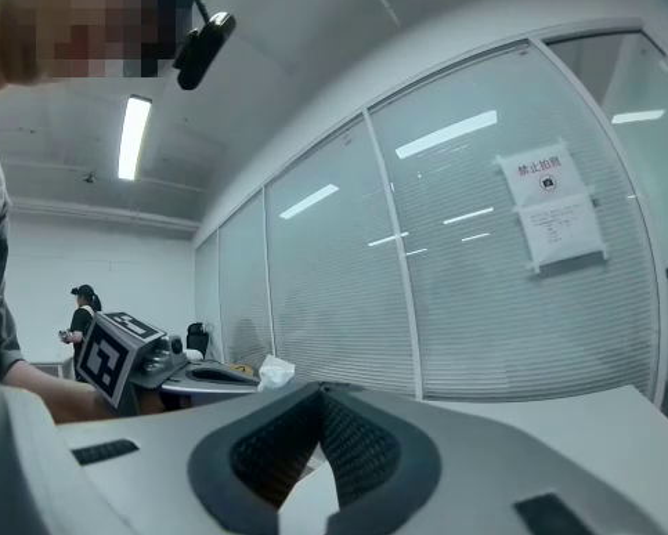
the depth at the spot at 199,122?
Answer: 2.10 m.
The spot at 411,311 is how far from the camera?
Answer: 0.90 m.
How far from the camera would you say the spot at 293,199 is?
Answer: 1.49 m.
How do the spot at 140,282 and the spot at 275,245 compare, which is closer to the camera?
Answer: The spot at 275,245.
